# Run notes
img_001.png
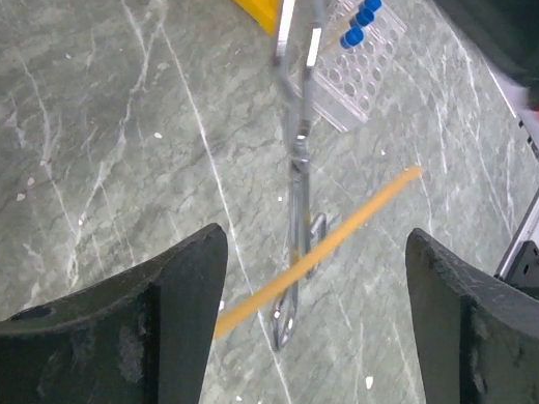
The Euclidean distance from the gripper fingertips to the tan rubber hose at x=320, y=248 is 24.4 cm.
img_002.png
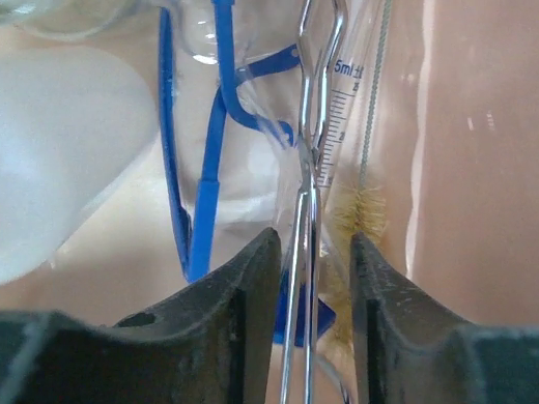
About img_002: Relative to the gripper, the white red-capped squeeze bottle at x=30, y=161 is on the left.
